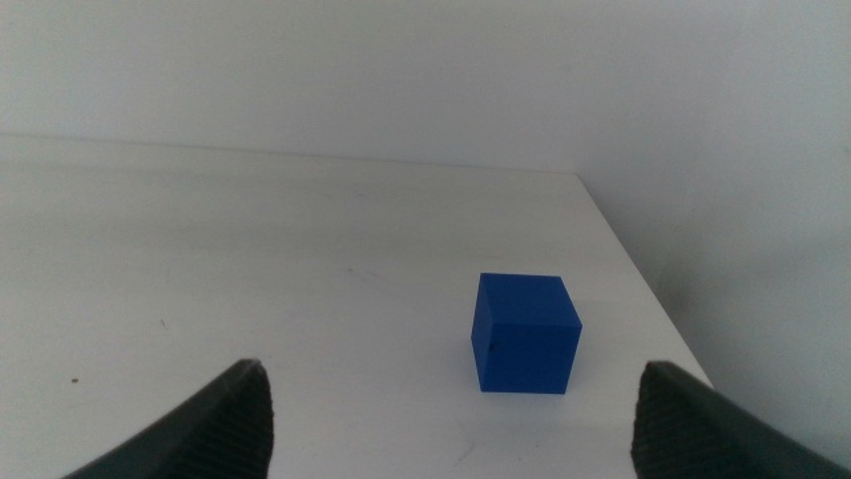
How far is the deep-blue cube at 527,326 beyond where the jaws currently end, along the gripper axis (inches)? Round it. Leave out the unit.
7
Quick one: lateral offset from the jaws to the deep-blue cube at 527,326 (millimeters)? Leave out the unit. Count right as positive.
49
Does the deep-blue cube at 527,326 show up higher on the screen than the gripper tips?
yes
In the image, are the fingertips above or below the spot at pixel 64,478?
above
